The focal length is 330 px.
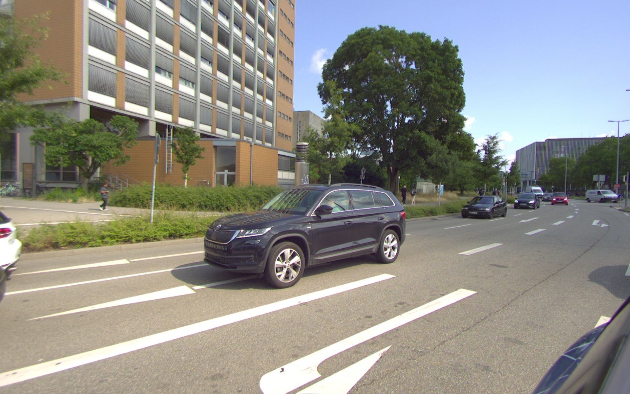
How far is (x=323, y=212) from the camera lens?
18.3 ft

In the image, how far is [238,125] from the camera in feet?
157

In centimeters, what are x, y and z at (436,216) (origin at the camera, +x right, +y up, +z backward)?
(778, -136, -2016)

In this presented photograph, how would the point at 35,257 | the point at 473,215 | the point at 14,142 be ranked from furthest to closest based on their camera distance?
the point at 14,142, the point at 473,215, the point at 35,257

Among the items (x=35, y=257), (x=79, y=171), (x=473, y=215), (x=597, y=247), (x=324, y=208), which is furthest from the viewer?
(x=79, y=171)

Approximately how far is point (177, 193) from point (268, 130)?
3902 centimetres

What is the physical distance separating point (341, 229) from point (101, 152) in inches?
926

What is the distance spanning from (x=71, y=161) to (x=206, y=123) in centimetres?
1851

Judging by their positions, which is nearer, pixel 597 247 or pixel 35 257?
pixel 35 257

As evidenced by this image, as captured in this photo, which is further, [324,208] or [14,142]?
[14,142]

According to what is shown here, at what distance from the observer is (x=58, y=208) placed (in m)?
18.2

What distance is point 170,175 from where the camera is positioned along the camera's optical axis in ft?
91.6

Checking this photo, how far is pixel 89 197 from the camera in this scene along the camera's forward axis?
23.3 metres

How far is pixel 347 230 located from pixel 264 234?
1.80 meters

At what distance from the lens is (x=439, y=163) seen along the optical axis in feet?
72.9

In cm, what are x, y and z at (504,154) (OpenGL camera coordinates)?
(1849, 357, -3103)

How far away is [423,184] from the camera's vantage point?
48743mm

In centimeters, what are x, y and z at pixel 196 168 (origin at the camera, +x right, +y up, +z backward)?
(-961, 199, -2732)

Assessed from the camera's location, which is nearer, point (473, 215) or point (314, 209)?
point (314, 209)

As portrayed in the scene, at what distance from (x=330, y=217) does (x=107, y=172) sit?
3017 cm

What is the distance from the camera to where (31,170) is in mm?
23524

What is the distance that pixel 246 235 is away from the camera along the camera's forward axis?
201 inches

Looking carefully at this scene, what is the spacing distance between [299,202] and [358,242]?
1.74 metres
